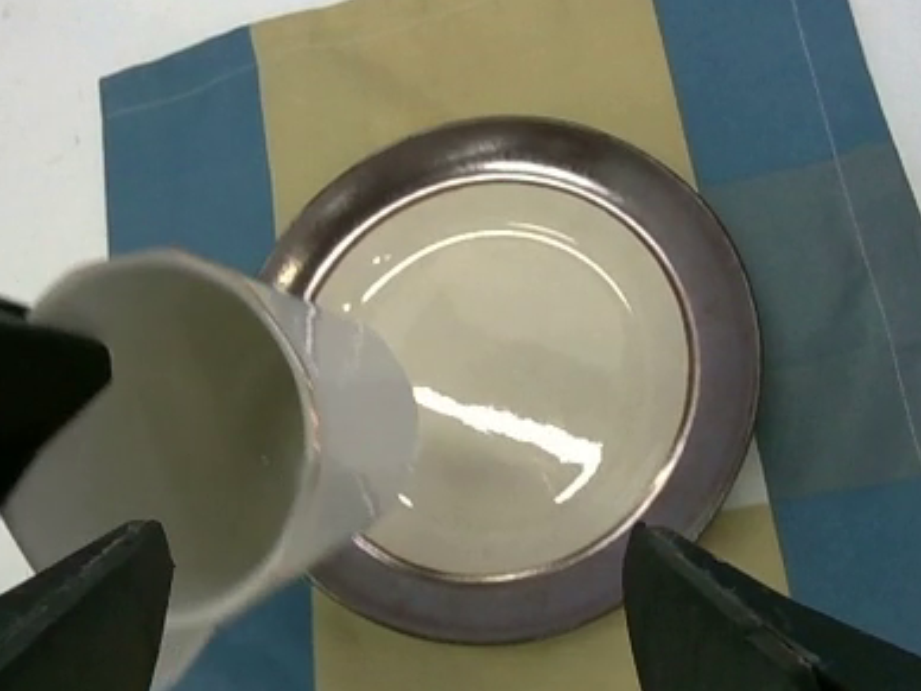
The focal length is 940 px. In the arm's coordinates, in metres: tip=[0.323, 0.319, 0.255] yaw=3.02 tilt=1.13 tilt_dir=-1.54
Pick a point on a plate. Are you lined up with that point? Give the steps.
Plate: pixel (554, 290)
Where the gripper would land if lowered straight down: (576, 604)
Error right in the picture ~ -0.004 m
Error up in the picture ~ 0.132 m
Picture right, in the arm's axes = (cos(yaw), sin(yaw)) = (cos(3.02), sin(3.02)) = (-0.993, 0.121)
Picture up, in the arm's axes = (-sin(yaw), cos(yaw)) = (-0.121, -0.993)
Move = error right * picture right + error up * picture up = -0.004 * (-0.993, 0.121) + 0.132 * (-0.121, -0.993) = (-0.012, -0.132) m
Target = tip + move = (0.323, 0.319) + (-0.012, -0.132) = (0.311, 0.187) m
Length of the move = sqrt((-0.012)**2 + (-0.132)**2) = 0.133 m
Lined up (within 0.02 m)? 0.133 >= 0.02, so no
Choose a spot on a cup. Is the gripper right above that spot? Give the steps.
Cup: pixel (248, 426)
Where the gripper would land if lowered straight down: (576, 604)
Error right in the picture ~ -0.071 m
Error up in the picture ~ 0.045 m
Picture right, in the arm's axes = (cos(yaw), sin(yaw)) = (cos(3.02), sin(3.02)) = (-0.993, 0.121)
Picture up, in the arm's axes = (-sin(yaw), cos(yaw)) = (-0.121, -0.993)
Move = error right * picture right + error up * picture up = -0.071 * (-0.993, 0.121) + 0.045 * (-0.121, -0.993) = (0.065, -0.053) m
Target = tip + move = (0.323, 0.319) + (0.065, -0.053) = (0.388, 0.266) m
Length of the move = sqrt(0.065**2 + (-0.053)**2) = 0.084 m
Lined up (within 0.02 m)? 0.084 >= 0.02, so no
